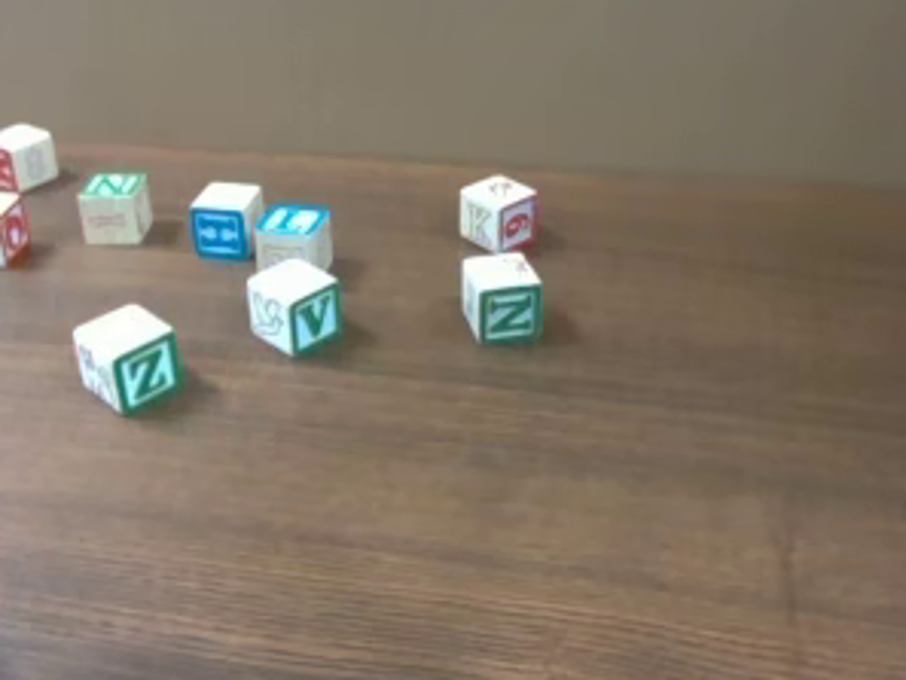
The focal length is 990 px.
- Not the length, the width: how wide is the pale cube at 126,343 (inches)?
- 1.7 in
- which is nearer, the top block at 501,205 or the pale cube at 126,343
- the pale cube
